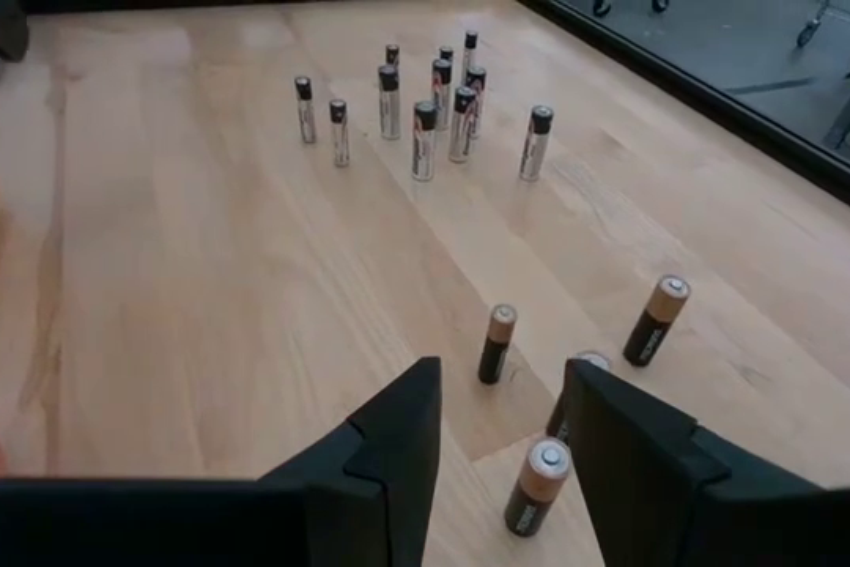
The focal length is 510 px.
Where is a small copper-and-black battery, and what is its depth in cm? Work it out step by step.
Position in the image: (543, 474)
Edge pixels: (518, 479), (557, 496)
Size in pixels = √((557 − 518)² + (496 − 479)²) = 43 px
Real size ≈ 1.2 cm
Depth = focal length × real size / size in pixels = 510 × 1.2 / 43 = 14.2 cm
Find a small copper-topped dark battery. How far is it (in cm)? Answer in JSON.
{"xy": [669, 293], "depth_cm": 20.7}
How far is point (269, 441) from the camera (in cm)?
19.5
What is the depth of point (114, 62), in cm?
40.2
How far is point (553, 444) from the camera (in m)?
0.153
